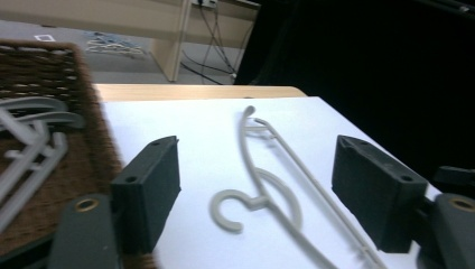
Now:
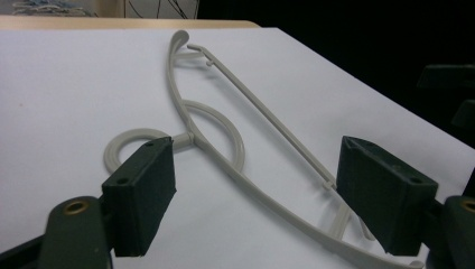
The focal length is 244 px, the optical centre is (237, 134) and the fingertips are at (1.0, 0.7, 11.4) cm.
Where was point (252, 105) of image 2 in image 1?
[304, 173]
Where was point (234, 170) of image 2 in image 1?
[296, 229]
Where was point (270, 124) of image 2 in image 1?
[318, 191]
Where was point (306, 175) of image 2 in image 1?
[345, 238]
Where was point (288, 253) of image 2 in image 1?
out of view
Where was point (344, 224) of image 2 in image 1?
out of view
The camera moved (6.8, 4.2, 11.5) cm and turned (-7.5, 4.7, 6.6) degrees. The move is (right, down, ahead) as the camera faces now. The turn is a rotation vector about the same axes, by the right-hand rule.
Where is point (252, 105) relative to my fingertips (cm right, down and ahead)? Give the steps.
Same point in image 1: (304, 173)
Lens distortion: small
Without the rotation = (304, 173) rotated by (7.5, -4.7, -6.6) degrees = (284, 134)
Shift in x = 284 − 252 = 32 px
Pixels from centre = 284 − 237 = 47 px
Depth = (focal length × move right − pixels from centre × move ahead) ÷ shift = (244 × 6.8 − 47 × 11.5) ÷ 32 = (1659.2 − 540.5) ÷ 32 = 1118.7 ÷ 32 = 35.0 cm
Right of the camera = (x − centre x) × depth ÷ focal length = (252 − 237) × 35.0 ÷ 244 = 2.2 cm
Down from the camera = (y − centre y) × depth ÷ focal length = (105 − 134) × 35.0 ÷ 244 = -4.2 cm
From the fingertips = (right, down, depth) − fingertips = (2.2, -4.2, 35.0) − (1.0, 0.7, 11.4) = (1.2, -4.9, 23.6) cm
Between the fingers? no
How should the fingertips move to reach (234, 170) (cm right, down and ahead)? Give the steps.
Same point in image 1: (296, 229)
Lens distortion: small
Without the rotation = (296, 229) rotated by (7.5, -4.7, -6.6) degrees = (281, 187)
Shift in x = 281 − 234 = 47 px
Pixels from centre = 281 − 237 = 44 px
Depth = (focal length × move right − pixels from centre × move ahead) ÷ shift = (244 × 6.8 − 44 × 11.5) ÷ 47 = (1659.2 − 506) ÷ 47 = 1153.2 ÷ 47 = 24.5 cm
Right of the camera = (x − centre x) × depth ÷ focal length = (234 − 237) × 24.5 ÷ 244 = -0.3 cm
Down from the camera = (y − centre y) × depth ÷ focal length = (170 − 134) × 24.5 ÷ 244 = 3.6 cm
From the fingertips = (right, down, depth) − fingertips = (-0.3, 3.6, 24.5) − (1.0, 0.7, 11.4) = (-1.3, 2.9, 13.1) cm
Between the fingers? no
